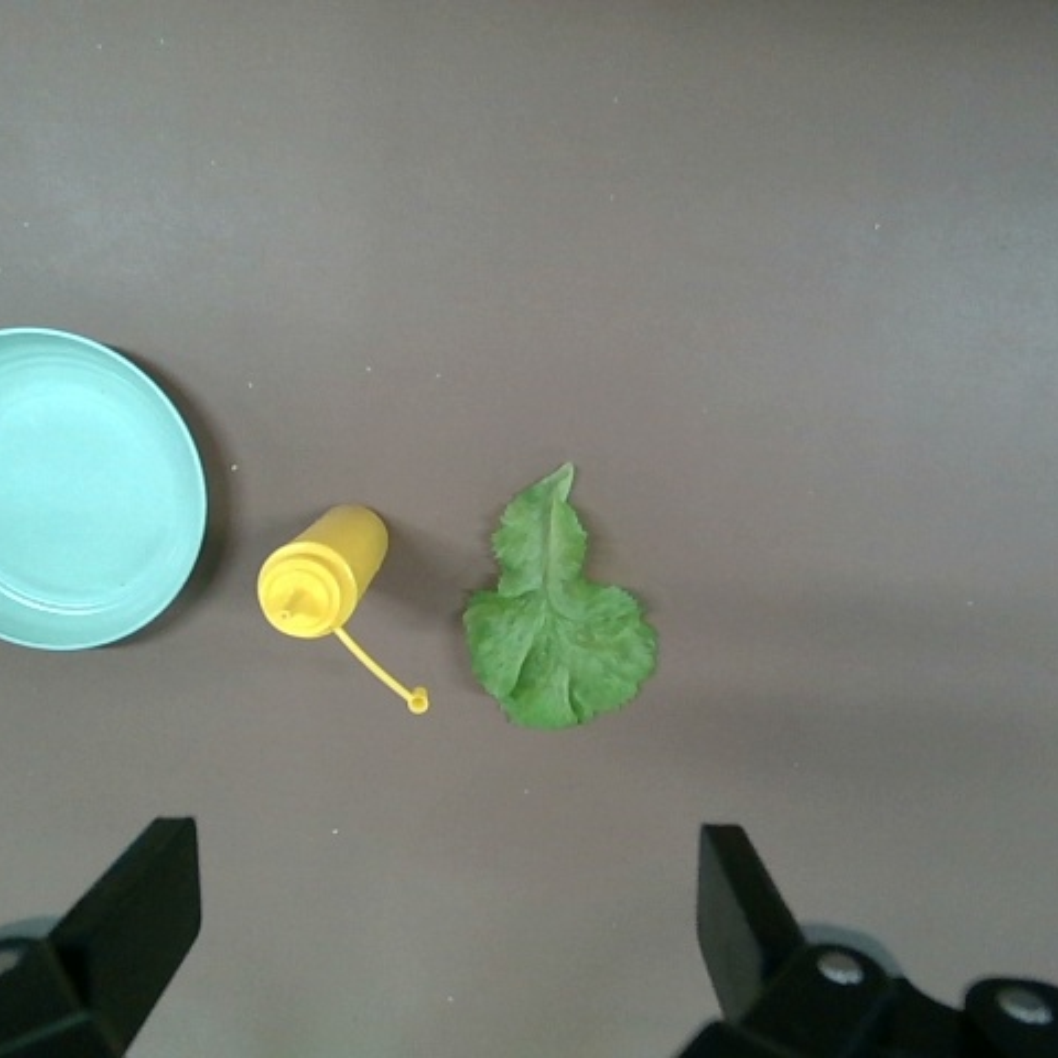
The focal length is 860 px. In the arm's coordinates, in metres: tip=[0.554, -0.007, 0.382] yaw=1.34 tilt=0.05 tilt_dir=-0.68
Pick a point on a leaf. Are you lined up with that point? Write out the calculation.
Leaf: at (563, 644)
Spot straight below the gripper: (501, 533)
Gap right in the picture ~ 0.037 m
Gap up in the picture ~ -0.071 m
Picture right, in the arm's axes = (cos(yaw), sin(yaw)) = (cos(1.34), sin(1.34)) = (0.229, 0.973)
Picture up, in the arm's axes = (-sin(yaw), cos(yaw)) = (-0.973, 0.229)
Move = gap right * picture right + gap up * picture up = 0.037 * (0.229, 0.973) + (-0.071) * (-0.973, 0.229) = (0.078, 0.020) m
Goal = tip + move = (0.554, -0.007) + (0.078, 0.020) = (0.632, 0.013) m
Length of the move = sqrt(0.078**2 + 0.020**2) = 0.081 m
Lined up (within 0.02 m)? 0.081 >= 0.02, so no
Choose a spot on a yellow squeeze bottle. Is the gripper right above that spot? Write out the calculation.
Yellow squeeze bottle: at (314, 583)
Spot straight below the gripper: (501, 533)
Gap right in the picture ~ -0.084 m
Gap up in the picture ~ 0.001 m
Picture right, in the arm's axes = (cos(yaw), sin(yaw)) = (cos(1.34), sin(1.34)) = (0.229, 0.973)
Picture up, in the arm's axes = (-sin(yaw), cos(yaw)) = (-0.973, 0.229)
Move = gap right * picture right + gap up * picture up = -0.084 * (0.229, 0.973) + 0.001 * (-0.973, 0.229) = (-0.020, -0.082) m
Goal = tip + move = (0.554, -0.007) + (-0.020, -0.082) = (0.534, -0.089) m
Length of the move = sqrt((-0.020)**2 + (-0.082)**2) = 0.084 m
Lined up (within 0.02 m)? 0.084 >= 0.02, so no
